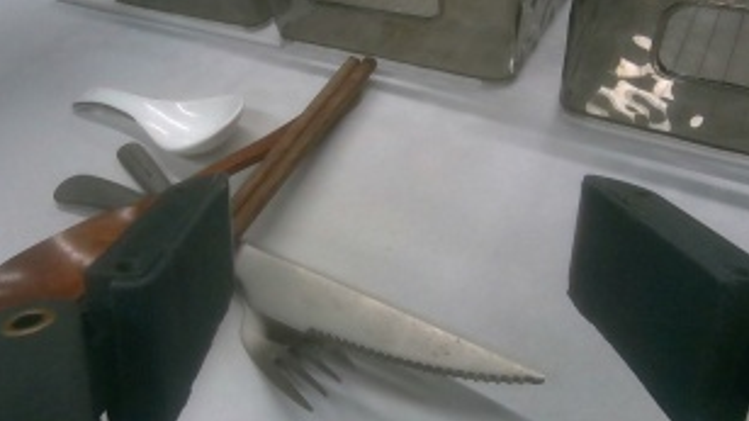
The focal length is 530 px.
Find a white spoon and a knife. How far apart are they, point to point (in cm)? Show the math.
White spoon: pixel (188, 127), depth ≈ 26.2 cm
Knife: pixel (307, 300), depth ≈ 17.7 cm
Difference across the image ≈ 9.3 cm
Depth difference = 26.2 - 17.7 = 8.5 cm
Straight-line distance = √(difference across the image² + depth difference²) = √(9.3² + 8.5²) = 12.6 cm
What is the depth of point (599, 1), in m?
0.195
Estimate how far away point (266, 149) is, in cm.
24.6
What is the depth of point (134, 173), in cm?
25.9
